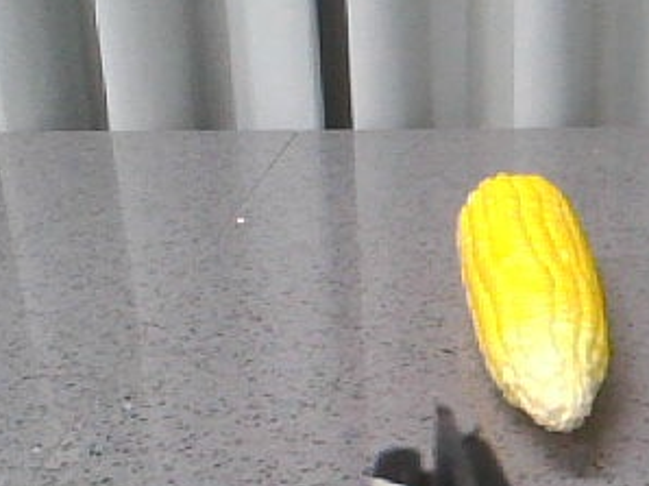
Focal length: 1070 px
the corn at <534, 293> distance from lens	0.350m
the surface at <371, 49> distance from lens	0.738m
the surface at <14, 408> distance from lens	0.384m
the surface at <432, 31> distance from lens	0.742m
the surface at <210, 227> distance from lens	0.562m
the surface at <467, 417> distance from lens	0.355m
